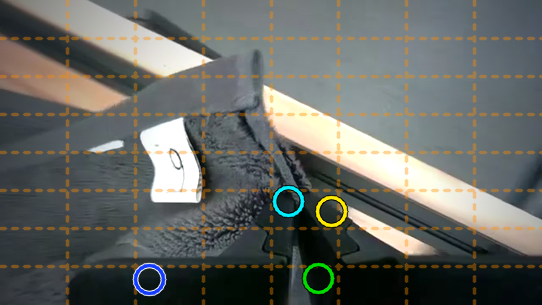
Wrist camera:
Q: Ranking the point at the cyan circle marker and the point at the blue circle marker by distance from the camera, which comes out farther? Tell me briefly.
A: The point at the cyan circle marker, by depth.
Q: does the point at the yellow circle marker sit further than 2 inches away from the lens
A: Yep.
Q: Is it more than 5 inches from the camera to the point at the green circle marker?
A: Nope.
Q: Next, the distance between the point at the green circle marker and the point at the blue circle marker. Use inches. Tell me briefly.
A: Estimated: 2.0 inches.
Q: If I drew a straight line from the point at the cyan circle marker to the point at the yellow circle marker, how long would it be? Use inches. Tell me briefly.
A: About 0.6 inches apart.
